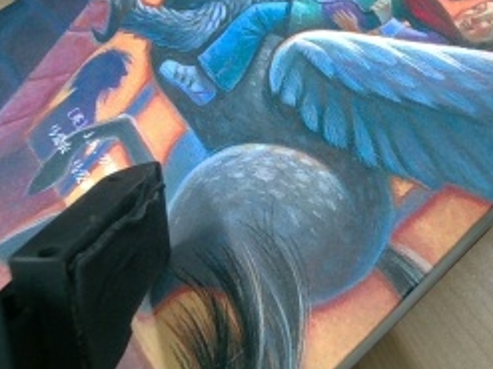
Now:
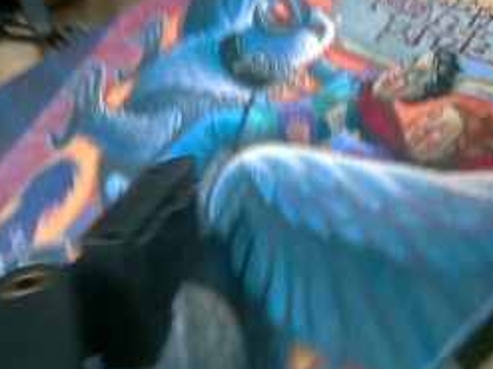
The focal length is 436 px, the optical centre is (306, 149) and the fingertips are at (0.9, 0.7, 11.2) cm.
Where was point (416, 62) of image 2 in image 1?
out of view
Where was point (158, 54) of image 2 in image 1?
out of view
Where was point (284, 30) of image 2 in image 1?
out of view
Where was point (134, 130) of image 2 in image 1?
[179, 22]
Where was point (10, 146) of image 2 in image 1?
[52, 44]
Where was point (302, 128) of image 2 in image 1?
[349, 16]
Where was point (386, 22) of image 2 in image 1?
out of view
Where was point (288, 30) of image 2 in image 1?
out of view
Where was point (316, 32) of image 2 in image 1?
out of view
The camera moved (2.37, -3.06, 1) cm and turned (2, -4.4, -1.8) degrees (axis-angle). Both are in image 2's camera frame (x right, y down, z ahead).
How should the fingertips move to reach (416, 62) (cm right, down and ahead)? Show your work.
In image 1: out of view, so can't triangulate
Depth ≈ 12.2 cm
Right of the camera = (x - centre x) × depth / focal length = (416 - 306) × 12.2 / 436 = 3.1 cm
Down from the camera = (y - centre y) × depth / focal length = (62 - 149) × 12.2 / 436 = -2.4 cm
Offset = (right, down, depth) - fingertips = (3.1, -2.4, 12.2) - (0.9, 0.7, 11.2) = (2.2, -3.1, 1.0) cm
If I closed now, would that point be between the fingertips? no
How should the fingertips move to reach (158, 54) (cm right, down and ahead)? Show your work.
In image 1: out of view, so can't triangulate
Depth ≈ 14.8 cm
Right of the camera = (x - centre x) × depth / focal length = (158 - 306) × 14.8 / 436 = -5.0 cm
Down from the camera = (y - centre y) × depth / focal length = (54 - 149) × 14.8 / 436 = -3.2 cm
Offset = (right, down, depth) - fingertips = (-5.0, -3.2, 14.8) - (0.9, 0.7, 11.2) = (-5.9, -3.9, 3.6) cm
If I closed now, would that point be between the fingertips? no
